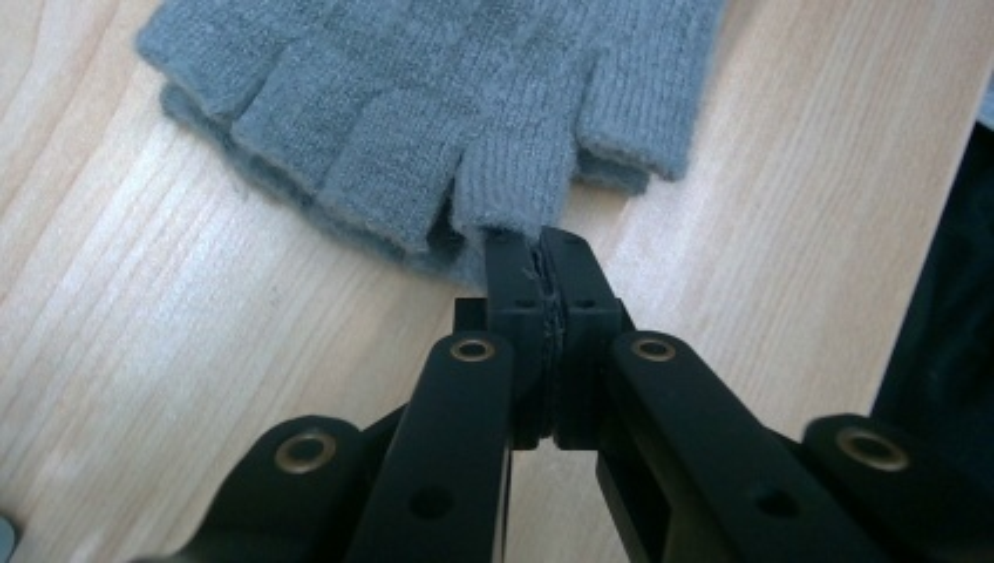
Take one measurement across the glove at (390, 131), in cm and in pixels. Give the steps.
Real size ≈ 11.7 cm
Edges: (214, 131), (690, 131)
Size in the image = 690 - 214 = 476 px
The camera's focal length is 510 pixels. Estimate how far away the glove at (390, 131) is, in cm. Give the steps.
Depth = focal length · real size / size in the image = 510 · 11.7 / 476 = 12.5 cm
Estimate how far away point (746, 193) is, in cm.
14.2
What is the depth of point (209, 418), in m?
0.119
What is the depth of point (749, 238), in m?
0.140
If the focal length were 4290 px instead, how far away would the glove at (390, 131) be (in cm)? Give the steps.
Depth = focal length · real size / size in the image = 4290 · 11.7 / 476 = 105.4 cm
